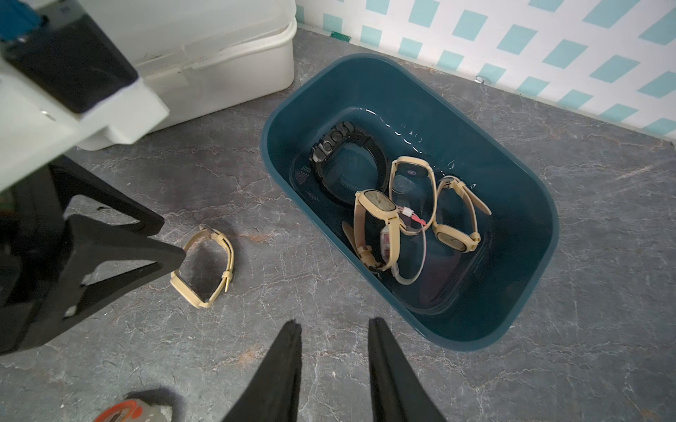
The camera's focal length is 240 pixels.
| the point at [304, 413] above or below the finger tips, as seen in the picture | below |
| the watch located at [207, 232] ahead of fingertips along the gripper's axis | 133 mm |
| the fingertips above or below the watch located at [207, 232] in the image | below |
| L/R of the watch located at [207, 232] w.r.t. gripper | left |
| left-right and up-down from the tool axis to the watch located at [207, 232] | left by 125 mm, down by 38 mm |
